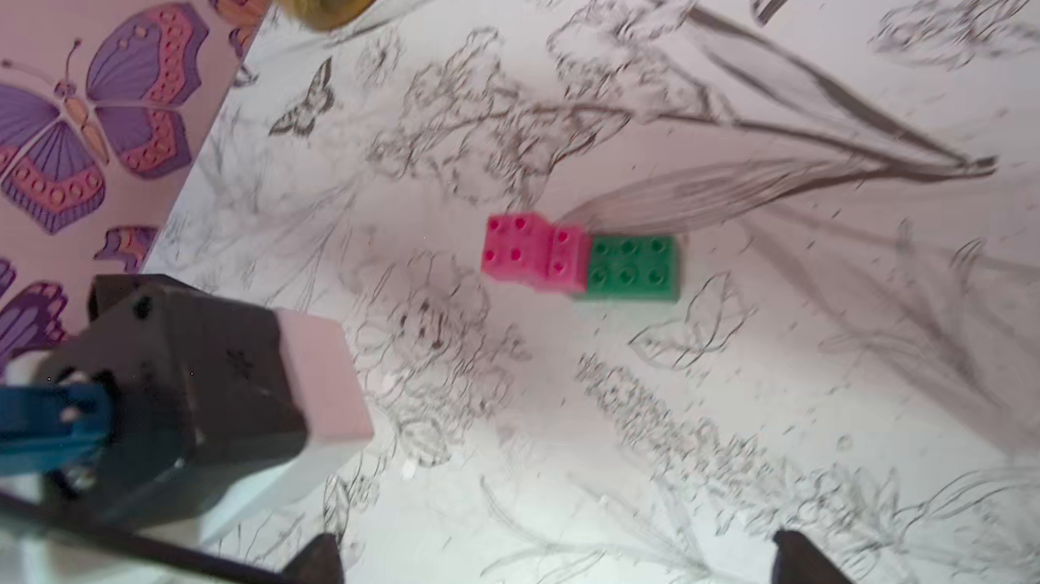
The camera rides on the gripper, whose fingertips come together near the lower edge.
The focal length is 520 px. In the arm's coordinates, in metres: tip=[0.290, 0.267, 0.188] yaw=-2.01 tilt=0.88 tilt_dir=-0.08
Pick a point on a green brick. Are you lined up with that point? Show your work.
Green brick: at (635, 264)
Where the gripper would land, going straight down: (711, 506)
Offset right in the picture ≈ -0.028 m
Offset up in the picture ≈ 0.115 m
Picture right, in the arm's axes = (cos(yaw), sin(yaw)) = (cos(-2.01), sin(-2.01)) = (-0.425, -0.905)
Picture up, in the arm's axes = (-sin(yaw), cos(yaw)) = (0.905, -0.425)
Move = offset right * picture right + offset up * picture up = -0.028 * (-0.425, -0.905) + 0.115 * (0.905, -0.425) = (0.116, -0.024) m
New position = tip + move = (0.290, 0.267) + (0.116, -0.024) = (0.406, 0.243) m
Length of the move = sqrt(0.116^2 + (-0.024)^2) = 0.118 m
Lined up (within 0.02 m)? 0.118 >= 0.02, so no
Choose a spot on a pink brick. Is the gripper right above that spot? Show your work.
Pink brick: at (517, 235)
Where the gripper would land, going straight down: (711, 506)
Offset right in the picture ≈ -0.081 m
Offset up in the picture ≈ 0.125 m
Picture right, in the arm's axes = (cos(yaw), sin(yaw)) = (cos(-2.01), sin(-2.01)) = (-0.425, -0.905)
Picture up, in the arm's axes = (-sin(yaw), cos(yaw)) = (0.905, -0.425)
Move = offset right * picture right + offset up * picture up = -0.081 * (-0.425, -0.905) + 0.125 * (0.905, -0.425) = (0.148, 0.020) m
New position = tip + move = (0.290, 0.267) + (0.148, 0.020) = (0.438, 0.287) m
Length of the move = sqrt(0.148^2 + 0.020^2) = 0.149 m
Lined up (within 0.02 m)? 0.149 >= 0.02, so no
